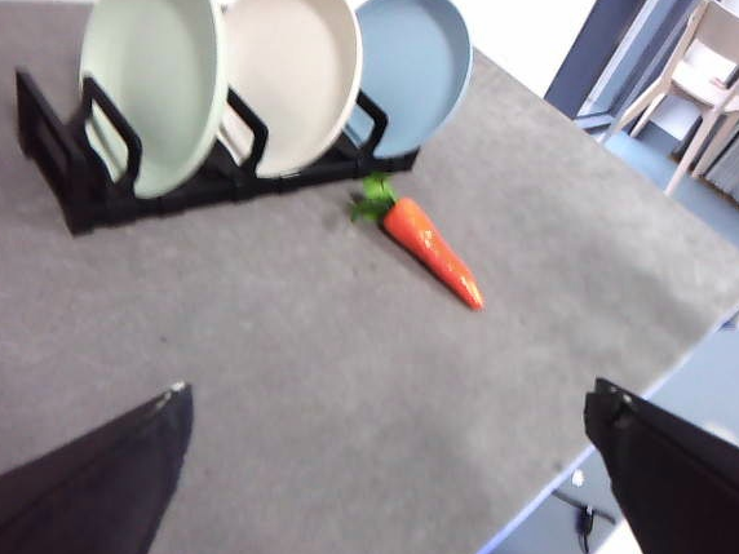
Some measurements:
Q: Which is closer to the camera if you compare the point at 667,286 and the point at 94,482?
A: the point at 94,482
Q: For the point at 571,140 and the point at 667,537, which is farther from the camera?
A: the point at 571,140
Q: Depth comparison between the point at 624,543 and the point at 167,461: which is farther?
A: the point at 624,543
Q: Check: the point at 296,125 nearer than 1000 mm to camera?
A: yes
Q: how far between the point at 94,482 and the point at 296,125
[mm] A rough figure will do.
A: about 520 mm
Q: Estimate how far the point at 167,461 lies from the point at 624,543 in the physical scene. [mm] A rough figure will do.
A: about 478 mm
